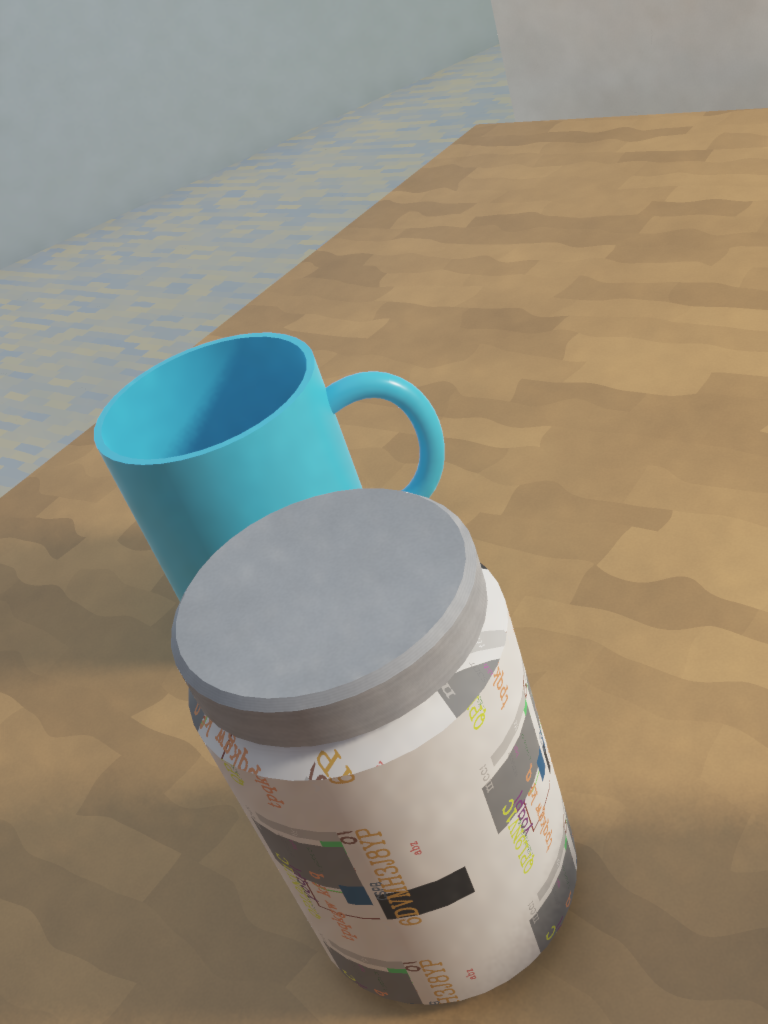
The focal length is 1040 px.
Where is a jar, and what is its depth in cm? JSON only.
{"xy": [382, 739], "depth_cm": 21.6}
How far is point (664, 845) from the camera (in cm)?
29.4
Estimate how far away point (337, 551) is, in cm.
24.2
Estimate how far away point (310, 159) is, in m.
3.449
